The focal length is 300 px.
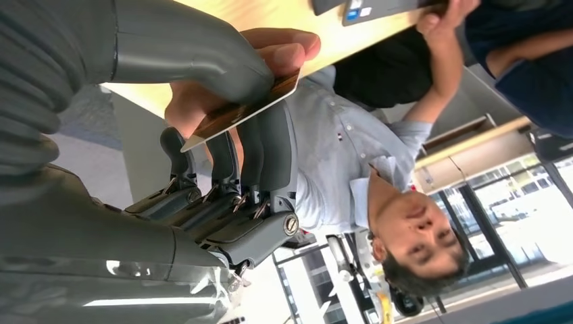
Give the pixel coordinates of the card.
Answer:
[240,112]

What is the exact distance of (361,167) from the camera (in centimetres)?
75.6

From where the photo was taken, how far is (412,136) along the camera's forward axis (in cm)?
83.0
